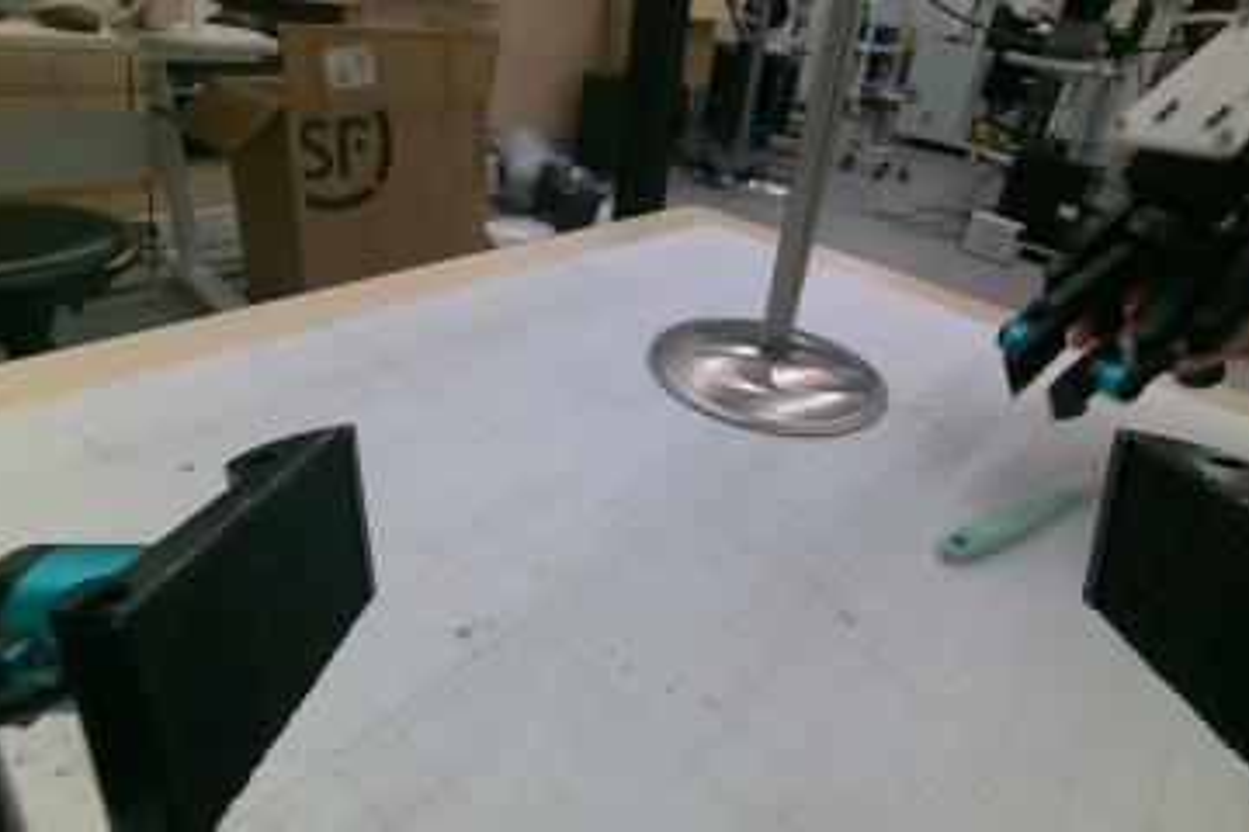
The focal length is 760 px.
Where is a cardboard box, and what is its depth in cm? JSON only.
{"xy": [352, 143], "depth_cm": 157.6}
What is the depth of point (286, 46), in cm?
139.6
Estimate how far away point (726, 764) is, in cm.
23.4
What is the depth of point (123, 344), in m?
0.410
